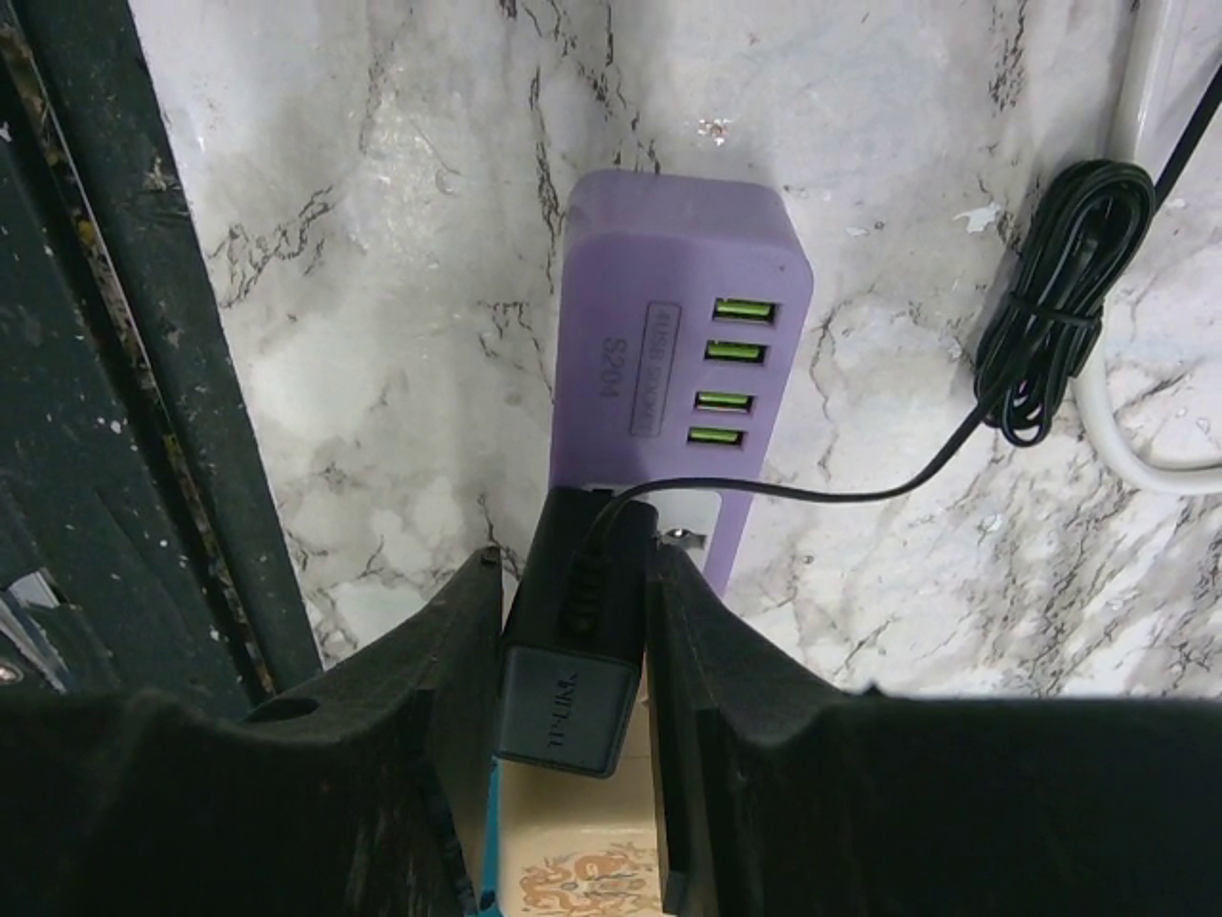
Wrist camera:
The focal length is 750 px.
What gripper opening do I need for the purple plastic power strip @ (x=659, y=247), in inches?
1.9 inches

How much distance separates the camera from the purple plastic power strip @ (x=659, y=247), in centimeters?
13.8 centimeters

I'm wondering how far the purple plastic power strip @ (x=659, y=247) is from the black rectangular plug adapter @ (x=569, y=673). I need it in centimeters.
8.0 centimeters

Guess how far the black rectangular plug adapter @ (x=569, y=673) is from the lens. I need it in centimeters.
13.5 centimeters

